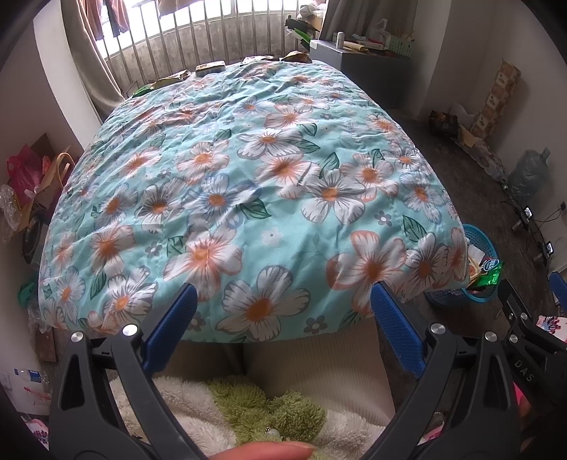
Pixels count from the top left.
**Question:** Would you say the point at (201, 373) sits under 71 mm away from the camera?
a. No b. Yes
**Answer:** a

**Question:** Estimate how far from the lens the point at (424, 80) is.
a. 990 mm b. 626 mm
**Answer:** a

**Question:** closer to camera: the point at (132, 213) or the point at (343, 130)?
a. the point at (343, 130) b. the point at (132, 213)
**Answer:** b

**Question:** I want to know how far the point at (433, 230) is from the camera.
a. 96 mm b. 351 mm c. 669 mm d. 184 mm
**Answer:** d

